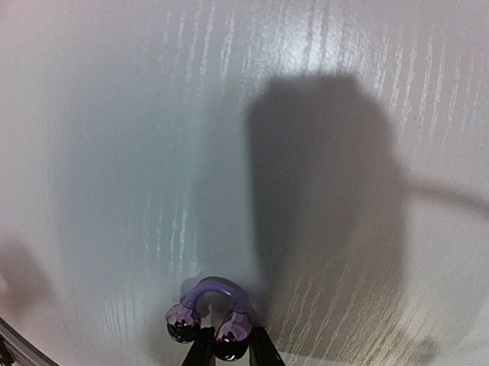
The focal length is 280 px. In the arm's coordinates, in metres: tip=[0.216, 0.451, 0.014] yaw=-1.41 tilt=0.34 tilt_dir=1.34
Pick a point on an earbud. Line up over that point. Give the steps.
Earbud: at (182, 318)
Going straight down, the gripper lands at: (231, 338)
Gap right in the picture ≈ -0.015 m
Gap up in the picture ≈ 0.012 m
Picture right, in the arm's axes = (cos(yaw), sin(yaw)) = (cos(-1.41), sin(-1.41)) = (0.160, -0.987)
Picture up, in the arm's axes = (-sin(yaw), cos(yaw)) = (0.987, 0.160)
Move = gap right × picture right + gap up × picture up = -0.015 × (0.160, -0.987) + 0.012 × (0.987, 0.160) = (0.009, 0.017) m
Target = tip + move = (0.216, 0.451) + (0.009, 0.017) = (0.225, 0.468) m
Length of the move = √(0.009² + 0.017²) = 0.019 m
Lined up before moving (within 0.02 m)? 0.019 < 0.02, so yes
